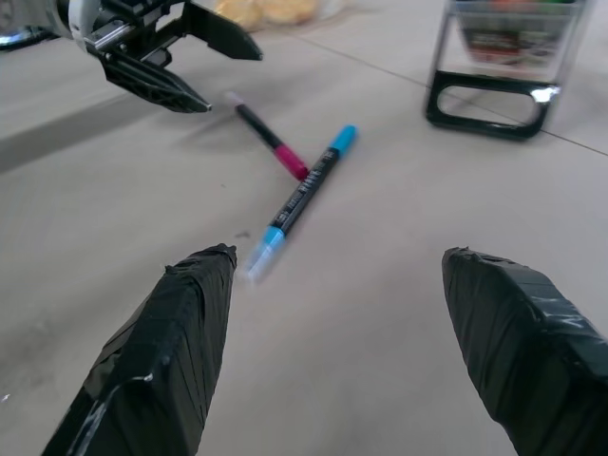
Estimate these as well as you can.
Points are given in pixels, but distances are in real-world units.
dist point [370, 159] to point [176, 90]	6 in
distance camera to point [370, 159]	10 in
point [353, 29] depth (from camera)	17 in
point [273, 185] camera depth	10 in
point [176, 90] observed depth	10 in
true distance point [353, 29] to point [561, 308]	17 in
